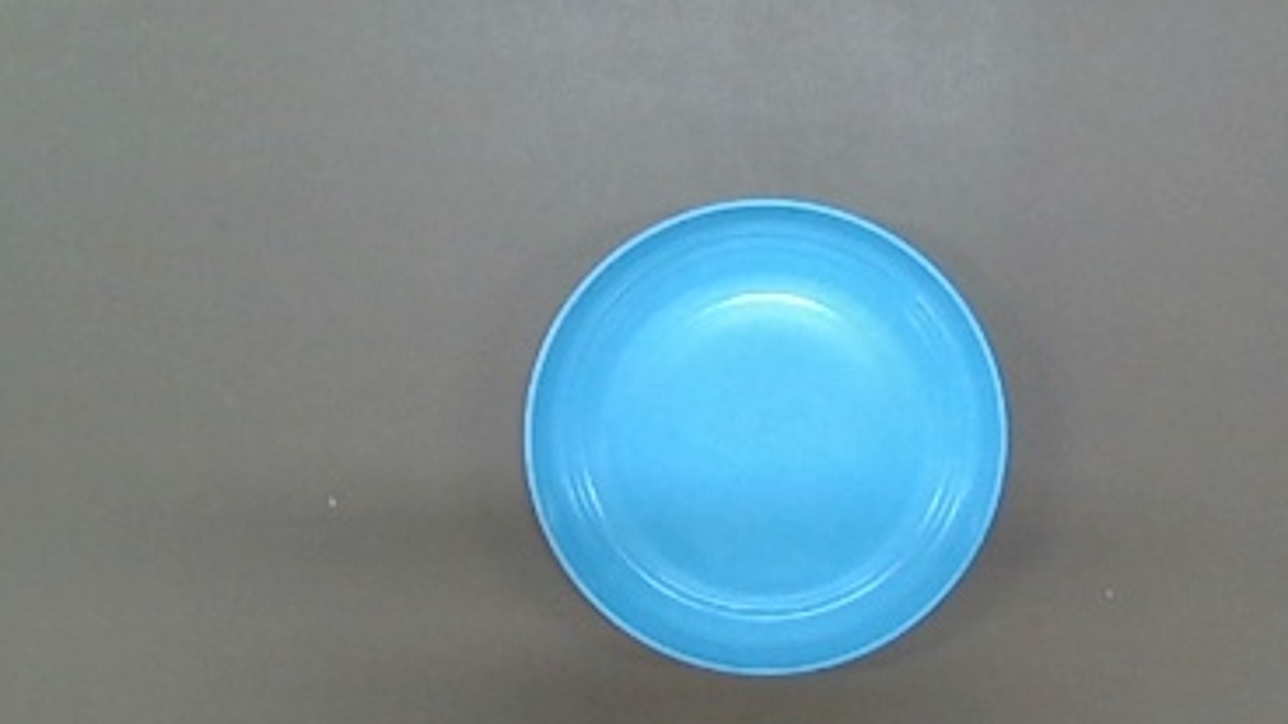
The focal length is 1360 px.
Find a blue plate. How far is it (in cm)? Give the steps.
Position in the image: (761, 407)
Endpoints: (526, 437), (1006, 437)
Size in the image = 1006 − 526 = 480 px
True size ≈ 19.7 cm
Depth = focal length × true size / size in the image = 1360 × 19.7 / 480 = 55.8 cm
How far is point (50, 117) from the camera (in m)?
0.557
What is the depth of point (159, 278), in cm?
56.6
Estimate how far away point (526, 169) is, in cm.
56.5
